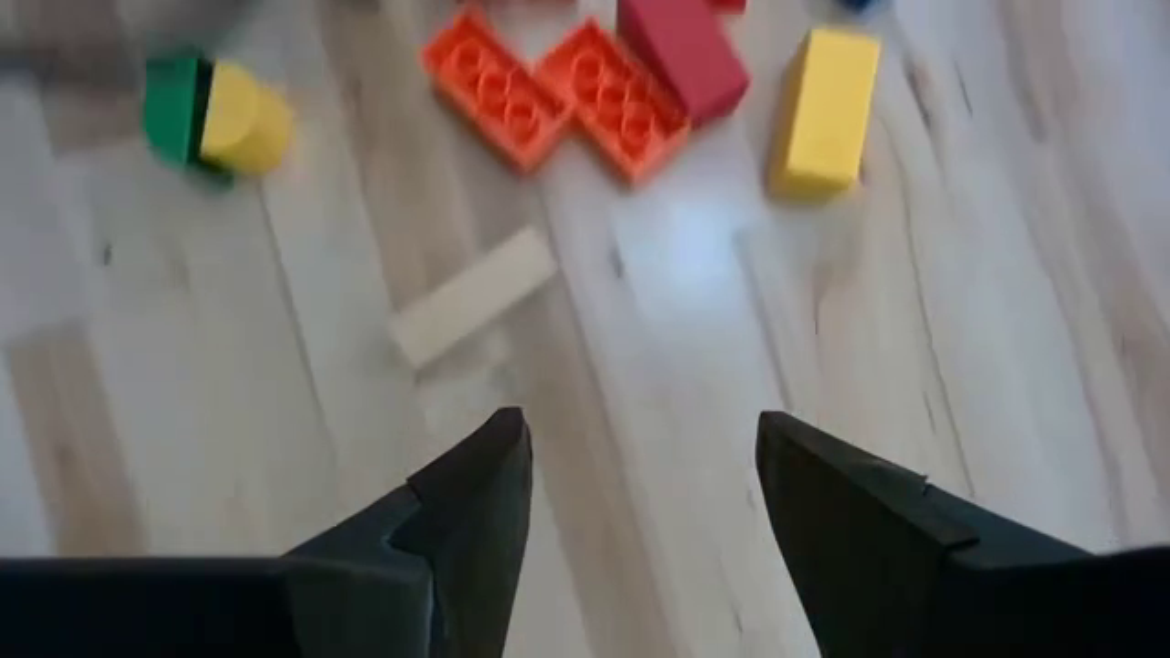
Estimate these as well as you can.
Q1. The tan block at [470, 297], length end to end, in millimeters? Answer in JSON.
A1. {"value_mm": 76}

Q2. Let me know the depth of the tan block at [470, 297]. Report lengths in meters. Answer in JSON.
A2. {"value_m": 0.25}

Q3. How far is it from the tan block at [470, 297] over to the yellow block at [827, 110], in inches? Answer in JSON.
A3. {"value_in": 7}

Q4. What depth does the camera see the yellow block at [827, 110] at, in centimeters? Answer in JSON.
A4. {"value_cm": 24}

